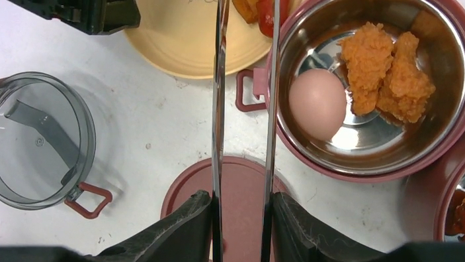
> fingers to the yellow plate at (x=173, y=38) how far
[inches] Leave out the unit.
8.6
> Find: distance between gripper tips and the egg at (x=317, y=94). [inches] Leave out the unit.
4.8
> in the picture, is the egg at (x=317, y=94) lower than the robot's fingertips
no
